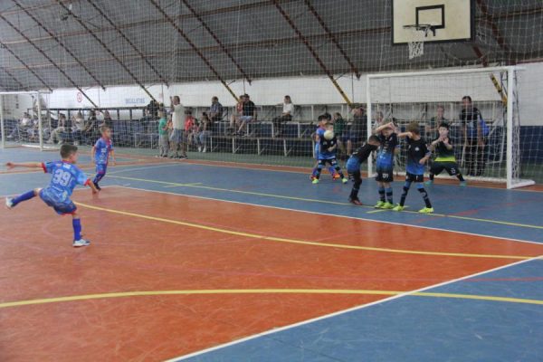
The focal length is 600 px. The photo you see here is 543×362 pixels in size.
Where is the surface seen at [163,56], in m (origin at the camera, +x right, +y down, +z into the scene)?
(-5.59, -6.43, 31.20)

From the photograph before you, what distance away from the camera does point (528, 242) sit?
30.1 feet

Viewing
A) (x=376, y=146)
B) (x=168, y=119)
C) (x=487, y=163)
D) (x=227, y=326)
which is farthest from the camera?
(x=168, y=119)

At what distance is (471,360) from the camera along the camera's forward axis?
487 centimetres

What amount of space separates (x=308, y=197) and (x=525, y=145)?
1039 cm

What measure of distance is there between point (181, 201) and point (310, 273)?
22.5 feet

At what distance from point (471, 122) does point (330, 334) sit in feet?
42.2

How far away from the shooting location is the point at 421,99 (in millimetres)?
22578

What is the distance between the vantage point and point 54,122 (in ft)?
128

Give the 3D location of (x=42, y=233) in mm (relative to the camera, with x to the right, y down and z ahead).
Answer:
(-3960, 918, 10461)

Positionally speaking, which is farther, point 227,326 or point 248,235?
point 248,235

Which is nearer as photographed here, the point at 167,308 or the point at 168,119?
the point at 167,308

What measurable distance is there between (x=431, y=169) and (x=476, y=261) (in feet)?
27.5

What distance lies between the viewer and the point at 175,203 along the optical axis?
13.7 meters

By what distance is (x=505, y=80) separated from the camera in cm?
1916

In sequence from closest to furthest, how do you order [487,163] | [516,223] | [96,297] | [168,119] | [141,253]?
[96,297] → [141,253] → [516,223] → [487,163] → [168,119]

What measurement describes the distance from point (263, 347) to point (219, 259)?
3.34 metres

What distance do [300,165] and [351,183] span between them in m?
5.34

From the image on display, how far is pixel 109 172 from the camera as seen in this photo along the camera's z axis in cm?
2048

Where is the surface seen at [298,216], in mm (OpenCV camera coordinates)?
(521, 697, 11773)

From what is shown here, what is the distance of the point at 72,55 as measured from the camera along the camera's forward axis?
3675 cm

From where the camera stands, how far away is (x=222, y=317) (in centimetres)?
608

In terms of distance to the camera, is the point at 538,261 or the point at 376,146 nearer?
the point at 538,261
